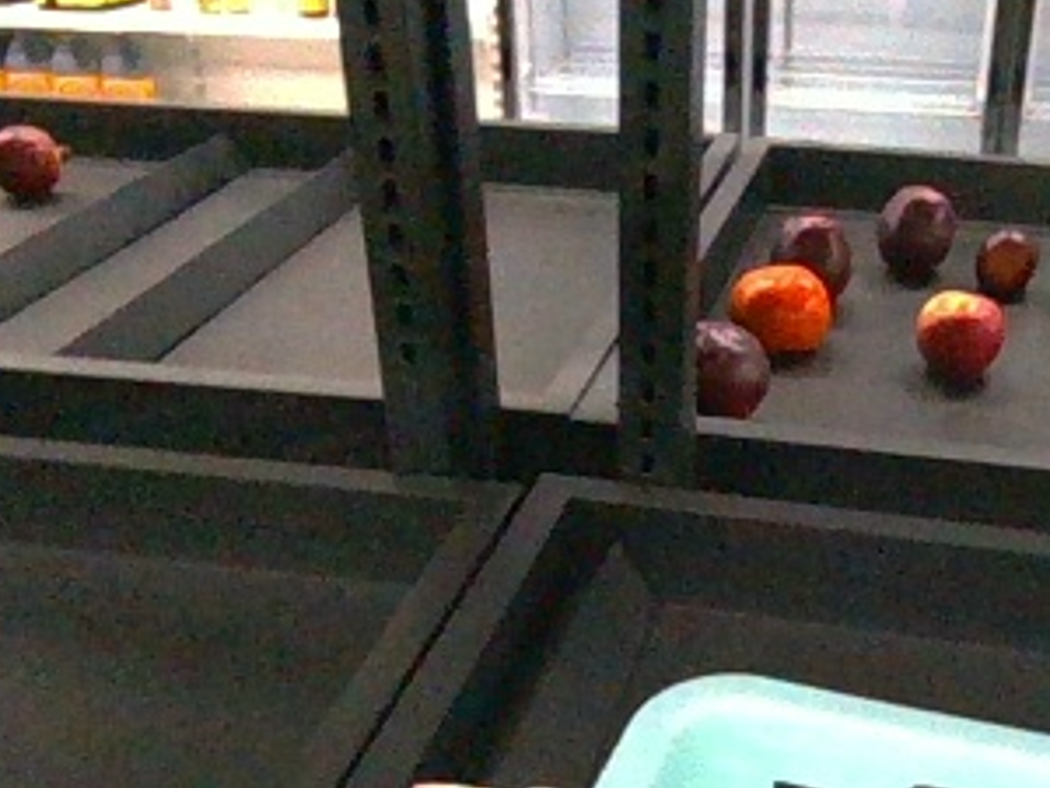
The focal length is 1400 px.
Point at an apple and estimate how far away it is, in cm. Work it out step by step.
Location: (960, 323)
Edge pixels: (962, 292), (962, 386)
Apparent size = 386 - 292 = 94 px
Actual size ≈ 8.2 cm
Distance from the camera = focal length · actual size / apparent size = 1400 · 8.2 / 94 = 122.1 cm
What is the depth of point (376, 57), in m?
0.757
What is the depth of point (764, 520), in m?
0.839
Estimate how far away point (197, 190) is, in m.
1.617
